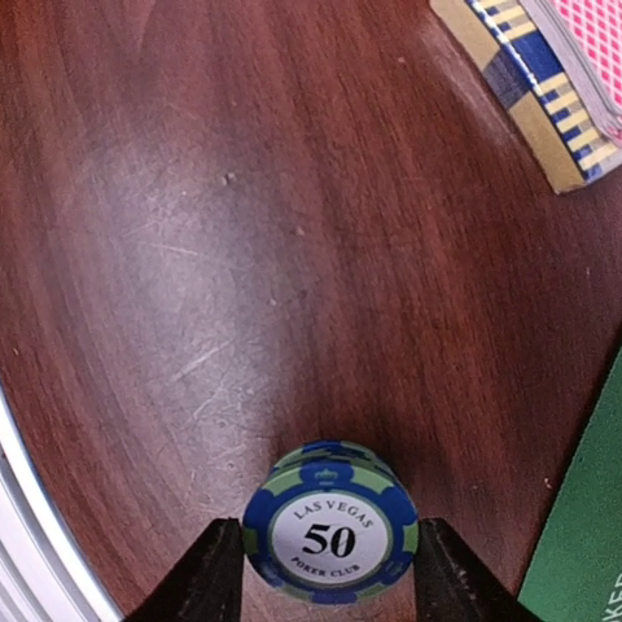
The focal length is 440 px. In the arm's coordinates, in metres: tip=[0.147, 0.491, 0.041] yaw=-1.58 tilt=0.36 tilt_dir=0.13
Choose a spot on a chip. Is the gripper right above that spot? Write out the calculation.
Chip: at (331, 524)
Spot straight below the gripper: (328, 543)
Gap right in the picture ≈ 0.001 m
Gap up in the picture ≈ 0.009 m
Picture right, in the arm's axes = (cos(yaw), sin(yaw)) = (cos(-1.58), sin(-1.58)) = (-0.009, -1.000)
Picture up, in the arm's axes = (-sin(yaw), cos(yaw)) = (1.000, -0.009)
Move = gap right × picture right + gap up × picture up = 0.001 × (-0.009, -1.000) + 0.009 × (1.000, -0.009) = (0.009, -0.001) m
Target = tip + move = (0.147, 0.491) + (0.009, -0.001) = (0.156, 0.490) m
Length of the move = √(0.009² + (-0.001)²) = 0.009 m
Lined up (within 0.02 m)? 0.009 < 0.02, so yes
